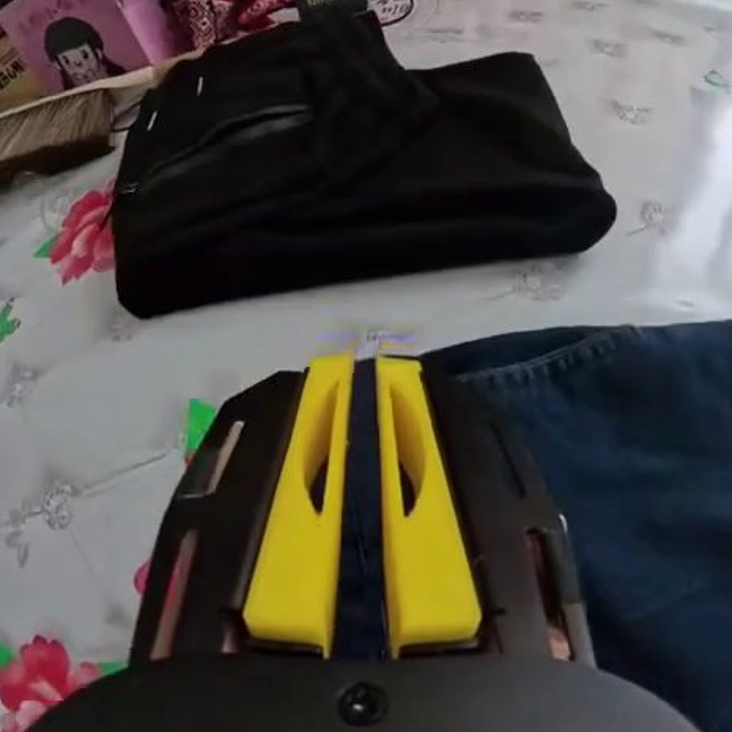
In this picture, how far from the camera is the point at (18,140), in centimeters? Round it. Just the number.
44
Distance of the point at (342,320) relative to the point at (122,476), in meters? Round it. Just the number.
0.19
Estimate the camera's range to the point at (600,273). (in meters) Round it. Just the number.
0.28
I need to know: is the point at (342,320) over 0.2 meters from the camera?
Yes.
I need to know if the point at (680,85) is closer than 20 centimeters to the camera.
No.
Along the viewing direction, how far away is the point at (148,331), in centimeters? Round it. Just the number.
32
